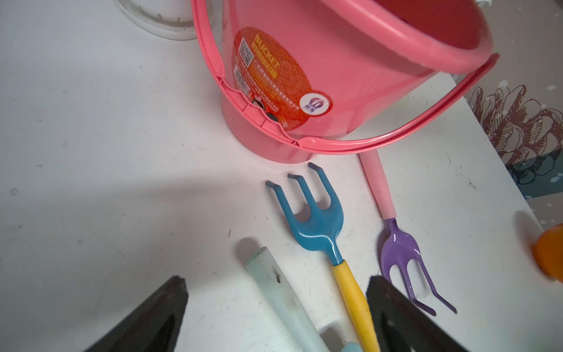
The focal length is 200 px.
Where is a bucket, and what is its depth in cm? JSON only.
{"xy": [317, 62], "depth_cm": 11.4}
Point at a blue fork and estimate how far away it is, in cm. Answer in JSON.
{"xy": [315, 233], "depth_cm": 21.1}
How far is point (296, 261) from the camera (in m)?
0.214
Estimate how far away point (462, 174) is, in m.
0.402
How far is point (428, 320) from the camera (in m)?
0.068
